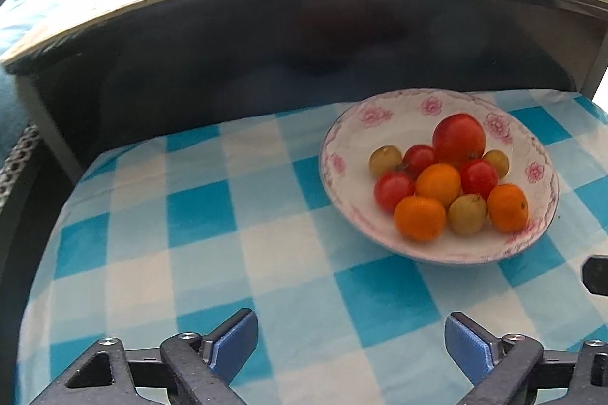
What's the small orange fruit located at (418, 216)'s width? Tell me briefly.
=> Around 3.3 cm, I'd say.
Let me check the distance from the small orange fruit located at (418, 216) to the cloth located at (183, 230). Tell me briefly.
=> Approximately 17.3 cm.
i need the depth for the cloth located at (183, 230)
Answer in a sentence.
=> It's about 25.9 cm away.
